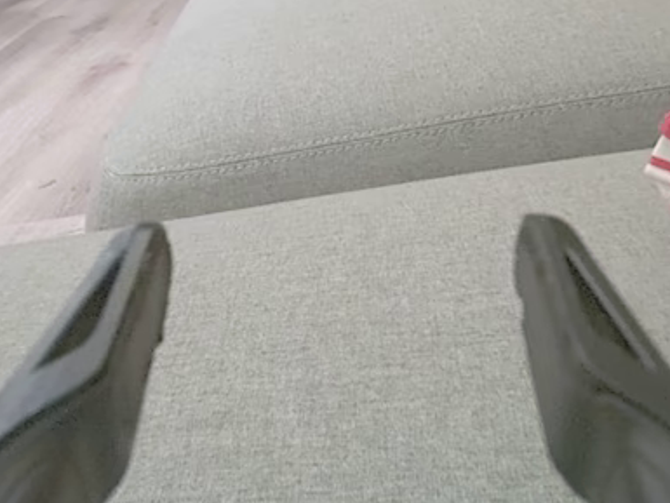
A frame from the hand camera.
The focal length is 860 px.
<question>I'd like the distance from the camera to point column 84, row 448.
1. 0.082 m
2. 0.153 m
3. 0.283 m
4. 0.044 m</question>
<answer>1</answer>
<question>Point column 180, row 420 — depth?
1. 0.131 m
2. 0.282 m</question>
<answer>2</answer>
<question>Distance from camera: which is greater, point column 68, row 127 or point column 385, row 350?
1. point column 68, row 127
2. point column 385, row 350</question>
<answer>1</answer>
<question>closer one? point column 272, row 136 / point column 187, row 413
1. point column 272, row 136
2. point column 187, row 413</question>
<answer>2</answer>
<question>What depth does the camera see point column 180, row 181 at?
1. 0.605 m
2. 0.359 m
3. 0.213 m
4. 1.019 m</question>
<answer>1</answer>
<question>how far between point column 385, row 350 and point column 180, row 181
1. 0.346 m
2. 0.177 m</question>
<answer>1</answer>
